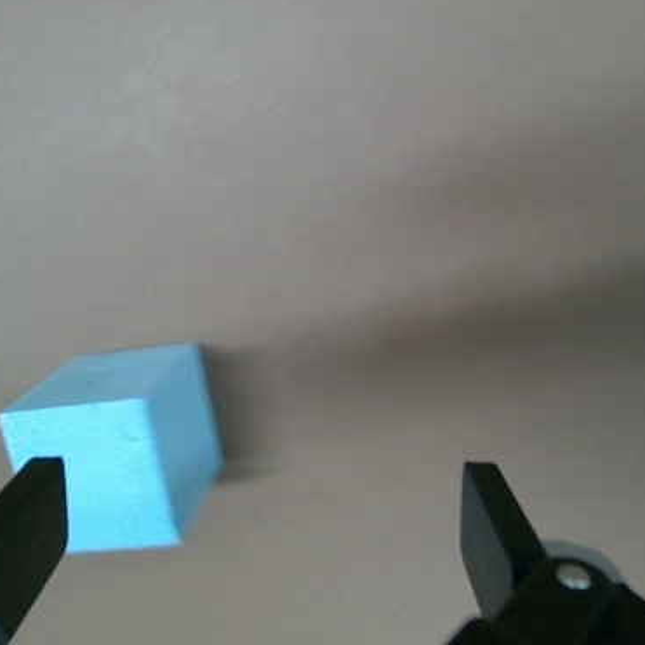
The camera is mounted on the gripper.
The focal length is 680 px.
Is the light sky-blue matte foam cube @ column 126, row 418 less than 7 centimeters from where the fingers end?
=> no
